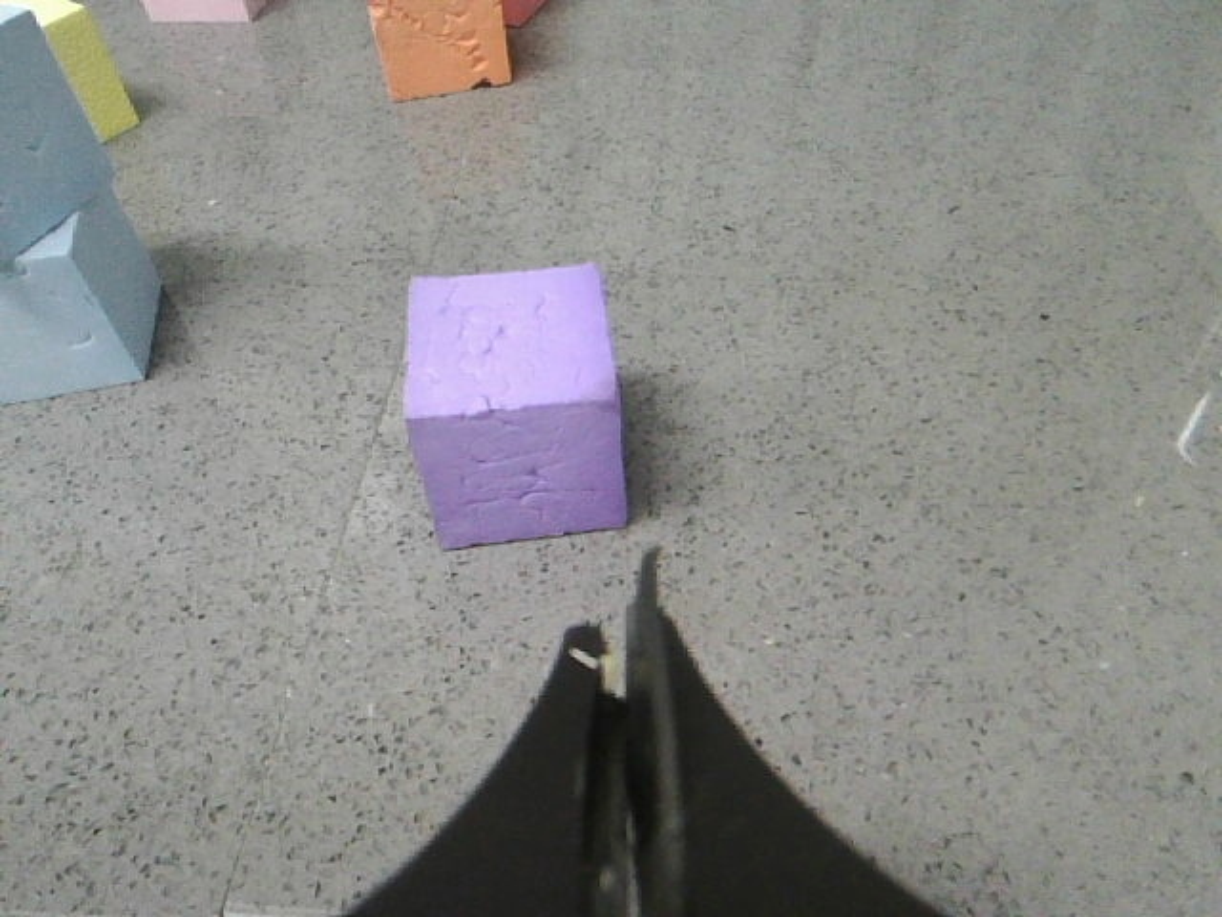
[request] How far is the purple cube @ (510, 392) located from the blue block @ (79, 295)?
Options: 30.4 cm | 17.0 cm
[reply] 17.0 cm
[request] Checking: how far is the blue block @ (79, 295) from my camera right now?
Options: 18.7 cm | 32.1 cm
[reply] 32.1 cm
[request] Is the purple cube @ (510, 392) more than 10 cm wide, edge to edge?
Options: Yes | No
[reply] No
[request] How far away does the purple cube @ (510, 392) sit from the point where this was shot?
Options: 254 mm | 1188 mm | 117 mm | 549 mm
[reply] 254 mm
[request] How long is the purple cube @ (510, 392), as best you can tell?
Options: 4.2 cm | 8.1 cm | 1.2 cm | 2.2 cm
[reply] 8.1 cm
